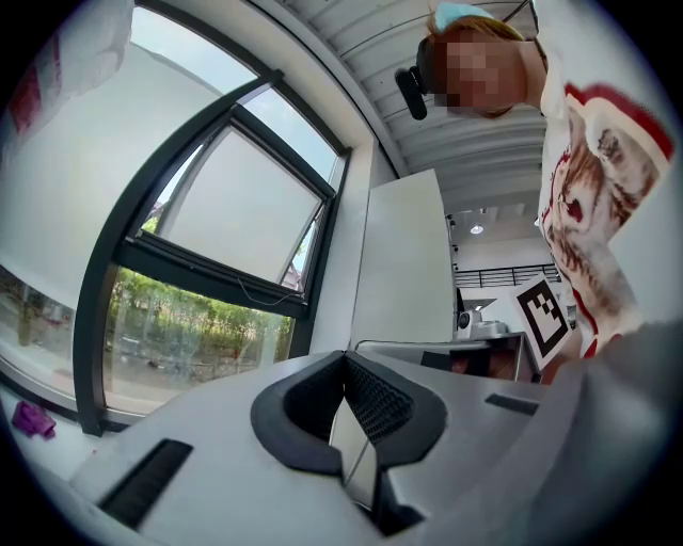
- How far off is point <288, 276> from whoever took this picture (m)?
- 0.964 meters, roughly.
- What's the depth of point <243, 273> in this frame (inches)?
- 25.3 inches, roughly.
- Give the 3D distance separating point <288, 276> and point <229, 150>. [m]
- roughly 0.806 meters
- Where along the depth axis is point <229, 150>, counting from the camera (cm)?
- I'd estimate 63.9 centimeters.
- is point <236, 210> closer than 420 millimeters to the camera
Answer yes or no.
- no
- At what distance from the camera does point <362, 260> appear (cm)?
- That's 81.4 centimeters.
